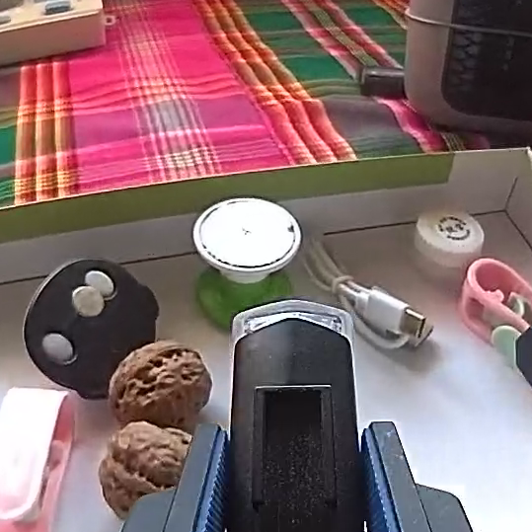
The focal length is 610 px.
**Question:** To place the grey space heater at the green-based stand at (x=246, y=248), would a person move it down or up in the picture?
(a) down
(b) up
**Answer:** a

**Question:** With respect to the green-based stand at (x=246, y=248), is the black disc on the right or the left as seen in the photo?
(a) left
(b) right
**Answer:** a

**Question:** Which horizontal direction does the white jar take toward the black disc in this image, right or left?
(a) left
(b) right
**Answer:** a

